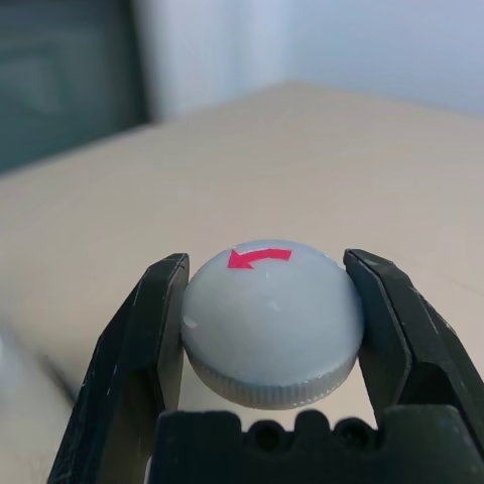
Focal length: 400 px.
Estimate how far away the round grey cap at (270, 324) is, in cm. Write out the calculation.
Physical size ≈ 4.9 cm
Edge pixels: (182, 324), (363, 324)
Size in the image = 363 - 182 = 181 px
Depth = focal length · physical size / size in the image = 400 · 4.9 / 181 = 10.8 cm
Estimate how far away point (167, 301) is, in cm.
9.8
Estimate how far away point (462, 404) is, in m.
0.070
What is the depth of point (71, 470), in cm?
6.1
